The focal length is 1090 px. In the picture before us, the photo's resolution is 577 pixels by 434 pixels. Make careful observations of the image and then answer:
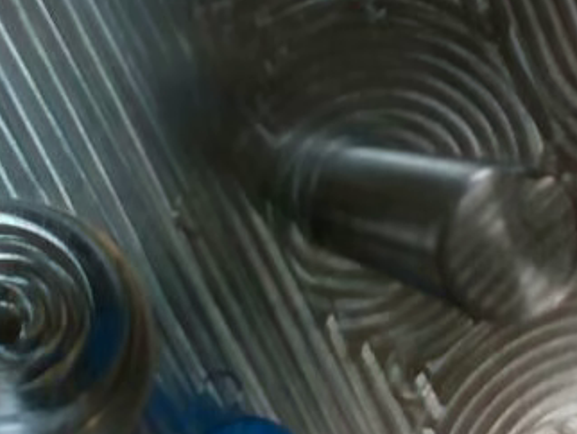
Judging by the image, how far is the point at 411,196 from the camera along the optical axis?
12.2cm

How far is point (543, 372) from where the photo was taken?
0.166m

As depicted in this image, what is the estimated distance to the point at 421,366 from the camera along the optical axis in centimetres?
16.0

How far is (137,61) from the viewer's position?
0.469 ft

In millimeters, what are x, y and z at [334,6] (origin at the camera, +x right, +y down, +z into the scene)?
(6, -28, 149)

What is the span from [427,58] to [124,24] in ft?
0.138

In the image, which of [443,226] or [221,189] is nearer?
[443,226]

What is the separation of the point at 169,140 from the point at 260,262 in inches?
0.84

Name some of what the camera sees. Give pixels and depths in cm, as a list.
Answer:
- empty round pocket (0, 347): 14.9 cm

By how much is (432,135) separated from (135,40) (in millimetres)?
43

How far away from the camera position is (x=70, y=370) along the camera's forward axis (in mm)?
150

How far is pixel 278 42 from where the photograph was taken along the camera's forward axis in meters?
0.148

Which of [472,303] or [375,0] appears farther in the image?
[375,0]

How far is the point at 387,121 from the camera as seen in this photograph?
153 mm

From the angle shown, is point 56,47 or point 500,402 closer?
point 56,47

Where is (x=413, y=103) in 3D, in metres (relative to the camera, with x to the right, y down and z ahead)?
(0.017, -0.016, 0.154)

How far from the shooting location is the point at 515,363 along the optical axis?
0.164 metres

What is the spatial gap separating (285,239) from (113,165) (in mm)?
26
